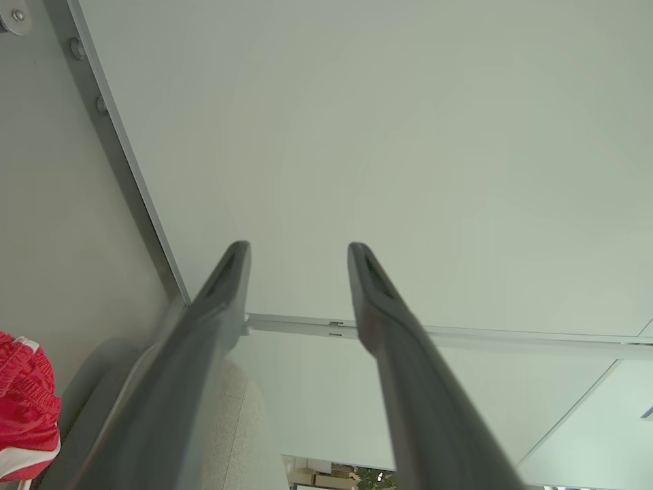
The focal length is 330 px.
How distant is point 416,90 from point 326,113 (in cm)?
14.4

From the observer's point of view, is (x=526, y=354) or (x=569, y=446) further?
(x=569, y=446)

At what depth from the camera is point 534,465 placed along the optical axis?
54.62 inches

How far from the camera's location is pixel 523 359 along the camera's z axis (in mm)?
945

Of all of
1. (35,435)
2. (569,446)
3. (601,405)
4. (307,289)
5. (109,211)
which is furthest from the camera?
(569,446)

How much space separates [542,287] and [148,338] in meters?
0.959

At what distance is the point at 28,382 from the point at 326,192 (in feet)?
1.744

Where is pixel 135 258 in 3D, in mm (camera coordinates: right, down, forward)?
(-466, 33, 762)

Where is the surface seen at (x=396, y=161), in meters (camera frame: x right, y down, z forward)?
(0.124, -0.150, 0.600)

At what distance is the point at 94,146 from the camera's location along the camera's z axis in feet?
1.983

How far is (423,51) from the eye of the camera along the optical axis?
0.483 meters

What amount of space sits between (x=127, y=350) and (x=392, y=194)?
0.700 meters

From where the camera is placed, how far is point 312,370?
107.5 centimetres

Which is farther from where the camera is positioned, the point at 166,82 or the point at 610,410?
the point at 610,410

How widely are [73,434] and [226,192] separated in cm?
51.7

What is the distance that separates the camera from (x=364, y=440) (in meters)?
1.387

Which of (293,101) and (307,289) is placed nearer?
(293,101)

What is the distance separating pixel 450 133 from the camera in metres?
0.562

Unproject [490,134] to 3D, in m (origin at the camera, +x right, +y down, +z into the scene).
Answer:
(0.267, -0.181, 0.557)

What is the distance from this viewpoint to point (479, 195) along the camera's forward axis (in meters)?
0.636

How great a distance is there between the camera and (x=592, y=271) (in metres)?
0.735

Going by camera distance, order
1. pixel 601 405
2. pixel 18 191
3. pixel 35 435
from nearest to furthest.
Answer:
pixel 35 435 → pixel 18 191 → pixel 601 405

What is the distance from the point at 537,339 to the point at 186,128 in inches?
38.40
